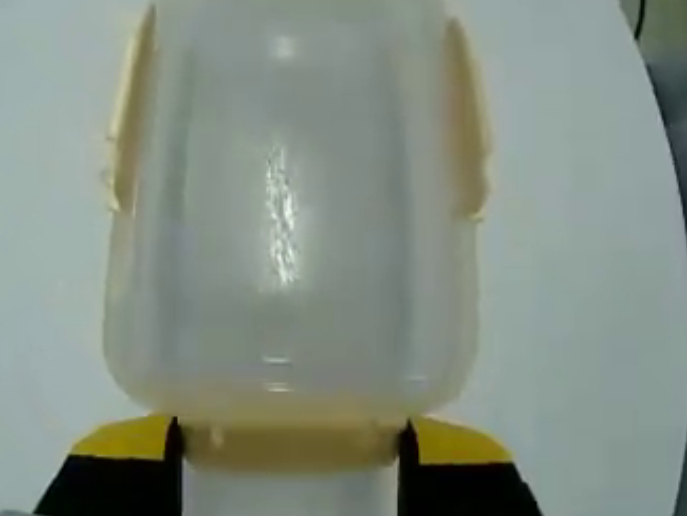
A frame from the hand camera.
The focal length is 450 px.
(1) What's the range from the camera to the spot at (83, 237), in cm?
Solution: Roughly 18cm.
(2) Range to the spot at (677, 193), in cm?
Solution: Roughly 24cm.
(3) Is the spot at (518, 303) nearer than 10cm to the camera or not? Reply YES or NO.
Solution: NO.
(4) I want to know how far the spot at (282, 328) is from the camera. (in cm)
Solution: Roughly 17cm.
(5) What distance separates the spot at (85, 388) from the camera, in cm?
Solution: Roughly 17cm.
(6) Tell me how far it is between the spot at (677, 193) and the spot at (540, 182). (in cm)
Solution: Roughly 12cm.
